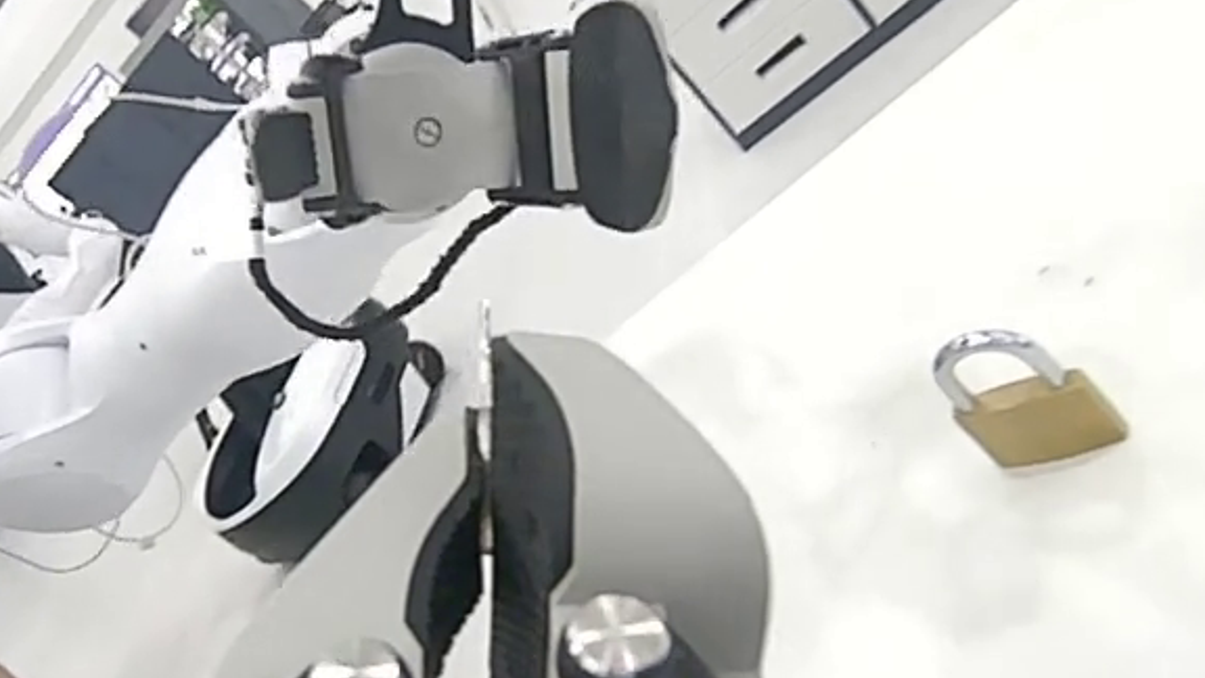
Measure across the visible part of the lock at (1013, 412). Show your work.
Real size ≈ 4.0 cm
Endpoints: (979, 447), (1061, 364)
Size in pixels = √((1061 - 979)² + (447 - 364)²) = 117 px
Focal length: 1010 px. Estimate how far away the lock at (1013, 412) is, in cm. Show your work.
Distance = focal length × real size / size in pixels = 1010 × 4.0 / 117 = 34.5 cm
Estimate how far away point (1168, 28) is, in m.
0.428
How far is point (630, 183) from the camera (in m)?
0.298
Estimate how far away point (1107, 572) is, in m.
0.305
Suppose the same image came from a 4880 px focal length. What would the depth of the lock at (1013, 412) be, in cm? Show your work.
Distance = focal length × real size / size in pixels = 4880 × 4.0 / 117 = 166.8 cm
